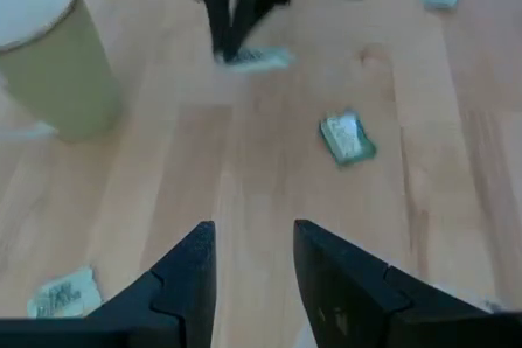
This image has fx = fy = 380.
Which way, left or right in the camera's view, would the white mug move if kicked on the side turned away from the pale green packet near <352, 148>? right
After a quarter turn clockwise of the image, which of the pale green packet near <352, 148> or the white mug lies closer to the right edge? the white mug
Moving from the white mug to the pale green packet near <352, 148>, does the horizontal pixel coordinate increase? yes
If the image is read out row by row starting from the top, is the pale green packet near <352, 148> reached before the white mug? no
